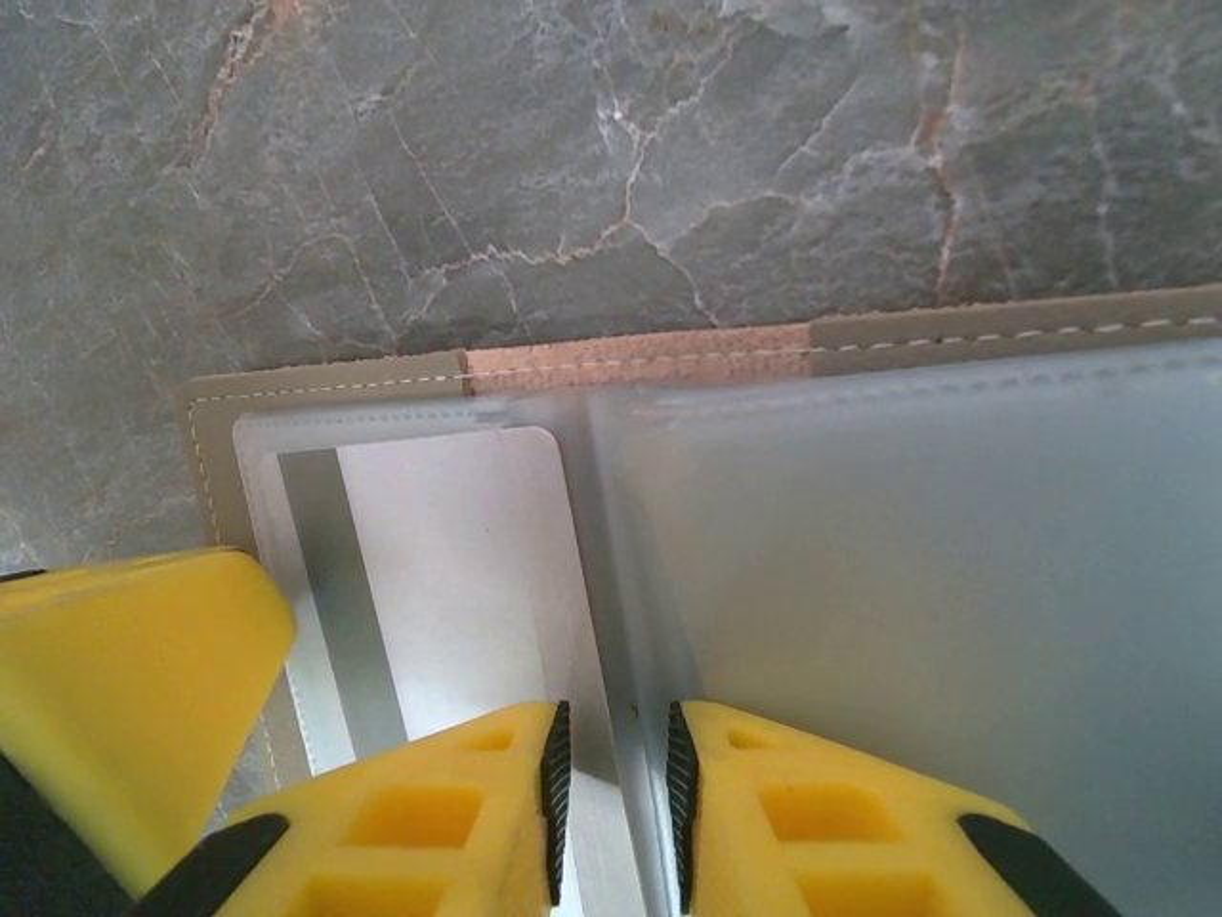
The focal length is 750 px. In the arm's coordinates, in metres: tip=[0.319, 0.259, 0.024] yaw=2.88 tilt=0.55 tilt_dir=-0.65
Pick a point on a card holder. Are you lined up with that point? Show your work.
Card holder: at (631, 356)
Where the gripper would land: (632, 721)
Gap right in the picture ≈ -0.002 m
Gap up in the picture ≈ 0.046 m
Picture right, in the arm's axes = (cos(yaw), sin(yaw)) = (cos(2.88), sin(2.88)) = (-0.966, 0.259)
Picture up, in the arm's axes = (-sin(yaw), cos(yaw)) = (-0.259, -0.966)
Move = gap right × picture right + gap up × picture up = -0.002 × (-0.966, 0.259) + 0.046 × (-0.259, -0.966) = (-0.010, -0.045) m
Target = tip + move = (0.319, 0.259) + (-0.010, -0.045) = (0.309, 0.214) m
Distance to move = √((-0.010)² + (-0.045)²) = 0.046 m
Lined up (within 0.02 m)? 0.046 ≥ 0.02, so no
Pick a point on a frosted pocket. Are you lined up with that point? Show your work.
Frosted pocket: at (917, 575)
Where the gripper would land: (632, 721)
Gap right in the picture ≈ 0.031 m
Gap up in the picture ≈ 0.026 m
Picture right, in the arm's axes = (cos(yaw), sin(yaw)) = (cos(2.88), sin(2.88)) = (-0.966, 0.259)
Picture up, in the arm's axes = (-sin(yaw), cos(yaw)) = (-0.259, -0.966)
Move = gap right × picture right + gap up × picture up = 0.031 × (-0.966, 0.259) + 0.026 × (-0.259, -0.966) = (-0.037, -0.017) m
Target = tip + move = (0.319, 0.259) + (-0.037, -0.017) = (0.282, 0.242) m
Distance to move = √((-0.037)² + (-0.017)²) = 0.041 m
Lined up (within 0.02 m)? 0.041 ≥ 0.02, so no
